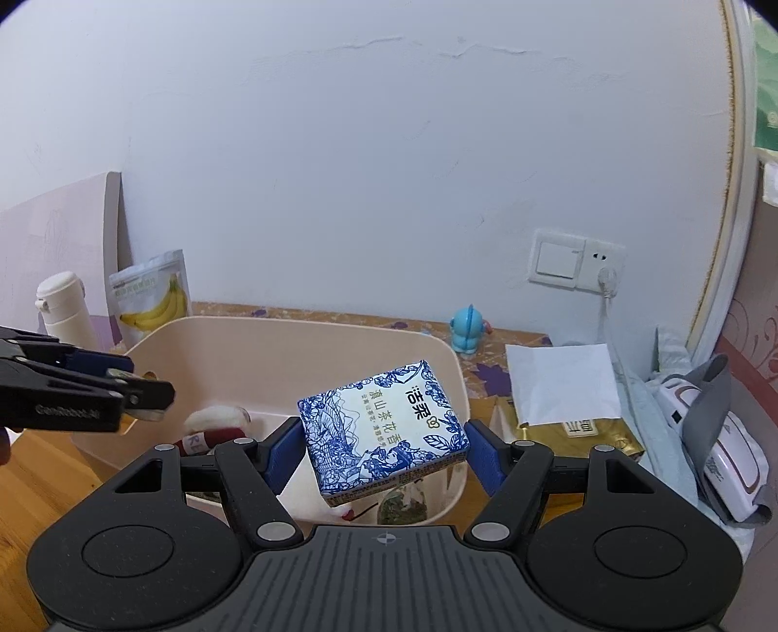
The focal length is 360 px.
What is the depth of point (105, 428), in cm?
13.8
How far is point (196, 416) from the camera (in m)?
0.311
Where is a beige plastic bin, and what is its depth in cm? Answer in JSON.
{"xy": [260, 365], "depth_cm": 36.1}
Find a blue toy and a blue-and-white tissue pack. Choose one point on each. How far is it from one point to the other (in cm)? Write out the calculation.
Blue toy: at (468, 325), depth ≈ 49.4 cm
Blue-and-white tissue pack: at (390, 429), depth ≈ 12.6 cm
Offset across the image ≈ 12.4 cm
Depth offset = 49.4 - 12.6 = 36.8 cm
Distance = sqrt(offset across the image^2 + depth offset^2) = sqrt(12.4^2 + 36.8^2) = 38.8 cm
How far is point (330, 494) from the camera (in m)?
0.115
